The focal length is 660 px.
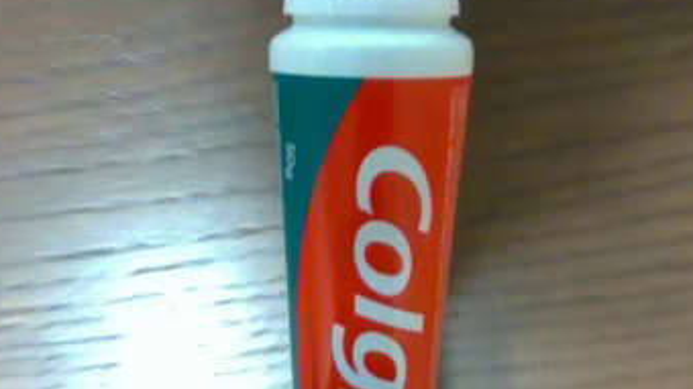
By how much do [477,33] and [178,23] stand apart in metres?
0.045

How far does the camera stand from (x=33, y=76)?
0.345 feet

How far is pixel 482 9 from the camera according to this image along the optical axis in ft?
0.325

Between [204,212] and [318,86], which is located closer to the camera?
[318,86]

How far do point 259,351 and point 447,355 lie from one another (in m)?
0.033

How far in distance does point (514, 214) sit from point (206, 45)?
0.055 m

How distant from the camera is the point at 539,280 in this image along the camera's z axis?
11.0 cm

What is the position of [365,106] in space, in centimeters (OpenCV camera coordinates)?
(0.2, -0.9, 6.8)

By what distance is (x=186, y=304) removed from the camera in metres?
0.115

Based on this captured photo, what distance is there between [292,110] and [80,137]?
5.2cm

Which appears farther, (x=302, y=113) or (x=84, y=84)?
(x=84, y=84)

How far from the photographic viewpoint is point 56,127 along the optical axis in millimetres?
107

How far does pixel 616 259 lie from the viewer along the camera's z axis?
0.109 metres

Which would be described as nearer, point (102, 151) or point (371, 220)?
point (371, 220)

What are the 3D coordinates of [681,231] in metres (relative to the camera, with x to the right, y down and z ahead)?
(0.055, 0.006, 0.107)

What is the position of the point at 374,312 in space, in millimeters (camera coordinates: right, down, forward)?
(3, 13, 72)

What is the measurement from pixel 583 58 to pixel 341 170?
0.051 meters

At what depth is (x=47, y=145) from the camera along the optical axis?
108 millimetres

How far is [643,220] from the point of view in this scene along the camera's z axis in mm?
107

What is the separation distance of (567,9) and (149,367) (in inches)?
3.64

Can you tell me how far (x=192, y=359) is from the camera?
0.388 ft
